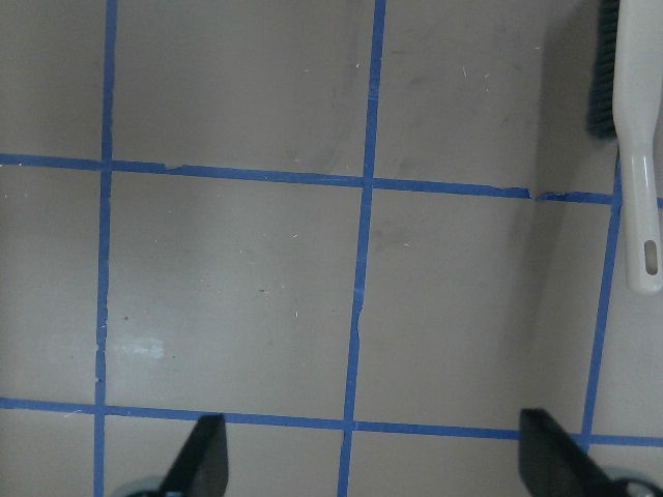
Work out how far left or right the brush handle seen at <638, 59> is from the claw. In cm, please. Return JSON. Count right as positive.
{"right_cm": 23.4}

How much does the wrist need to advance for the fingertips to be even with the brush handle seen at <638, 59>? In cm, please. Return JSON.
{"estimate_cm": 25.1}

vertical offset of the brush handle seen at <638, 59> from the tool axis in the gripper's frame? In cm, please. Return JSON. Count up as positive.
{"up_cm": 18.8}

